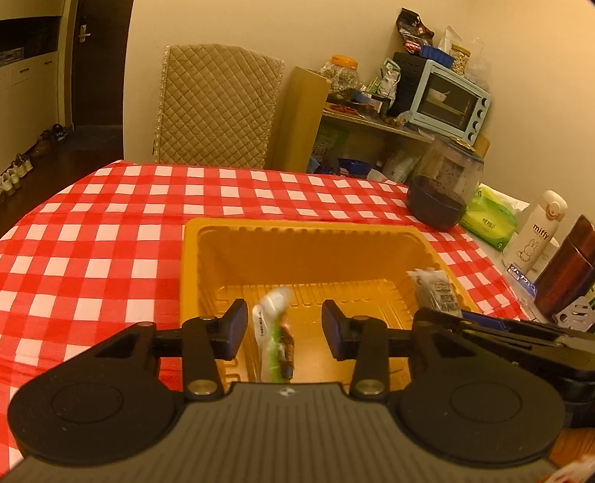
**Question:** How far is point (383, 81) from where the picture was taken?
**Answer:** 42.2 inches

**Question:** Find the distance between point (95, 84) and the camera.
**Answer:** 76.0 inches

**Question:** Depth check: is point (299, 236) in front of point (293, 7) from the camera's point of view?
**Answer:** yes

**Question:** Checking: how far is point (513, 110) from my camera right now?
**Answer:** 36.1 inches

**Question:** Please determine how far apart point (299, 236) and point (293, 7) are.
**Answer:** 44.9 inches

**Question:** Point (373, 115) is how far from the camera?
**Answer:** 38.8 inches

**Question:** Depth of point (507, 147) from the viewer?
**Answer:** 39.1 inches

